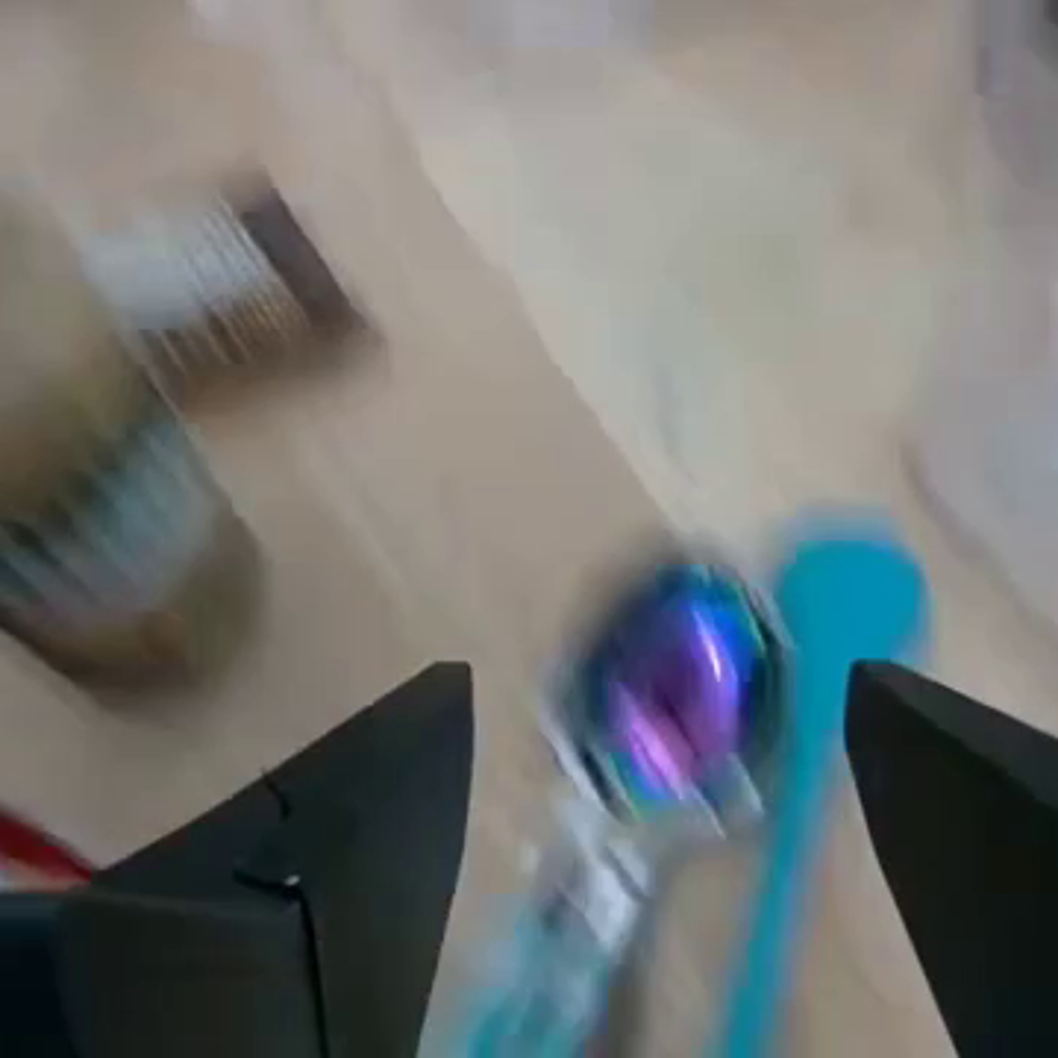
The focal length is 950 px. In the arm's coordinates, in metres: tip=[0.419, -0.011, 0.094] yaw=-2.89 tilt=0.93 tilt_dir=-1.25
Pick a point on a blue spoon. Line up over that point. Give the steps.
Blue spoon: at (833, 636)
Going straight down, the gripper lands at: (665, 887)
Gap right in the image ≈ 0.040 m
Gap up in the image ≈ 0.052 m
Image right, in the arm's axes = (cos(yaw), sin(yaw)) = (cos(-2.89), sin(-2.89)) = (-0.969, -0.249)
Image up, in the arm's axes = (-sin(yaw), cos(yaw)) = (0.249, -0.969)
Move = gap right * image right + gap up * image up = 0.040 * (-0.969, -0.249) + 0.052 * (0.249, -0.969) = (-0.026, -0.060) m
Target = tip + move = (0.419, -0.011) + (-0.026, -0.060) = (0.393, -0.071) m
Distance to move = sqrt((-0.026)^2 + (-0.060)^2) = 0.065 m
Already lined up (within 0.02 m)? 0.065 >= 0.02, so no
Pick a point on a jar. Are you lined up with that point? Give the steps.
Jar: at (7, 442)
Going straight down, the gripper lands at: (665, 887)
Gap right in the image ≈ -0.096 m
Gap up in the image ≈ 0.046 m
Image right, in the arm's axes = (cos(yaw), sin(yaw)) = (cos(-2.89), sin(-2.89)) = (-0.969, -0.249)
Image up, in the arm's axes = (-sin(yaw), cos(yaw)) = (0.249, -0.969)
Move = gap right * image right + gap up * image up = -0.096 * (-0.969, -0.249) + 0.046 * (0.249, -0.969) = (0.104, -0.021) m
Target = tip + move = (0.419, -0.011) + (0.104, -0.021) = (0.523, -0.032) m
Distance to move = sqrt(0.104^2 + (-0.021)^2) = 0.106 m
Lined up (within 0.02 m)? 0.106 >= 0.02, so no
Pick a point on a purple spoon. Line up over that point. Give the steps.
Purple spoon: at (671, 692)
Going straight down, the gripper lands at: (665, 887)
Gap right in the image ≈ 0.004 m
Gap up in the image ≈ 0.034 m
Image right, in the arm's axes = (cos(yaw), sin(yaw)) = (cos(-2.89), sin(-2.89)) = (-0.969, -0.249)
Image up, in the arm's axes = (-sin(yaw), cos(yaw)) = (0.249, -0.969)
Move = gap right * image right + gap up * image up = 0.004 * (-0.969, -0.249) + 0.034 * (0.249, -0.969) = (0.005, -0.034) m
Target = tip + move = (0.419, -0.011) + (0.005, -0.034) = (0.424, -0.045) m
Distance to move = sqrt(0.005^2 + (-0.034)^2) = 0.034 m
Already lined up (within 0.02 m)? 0.034 >= 0.02, so no
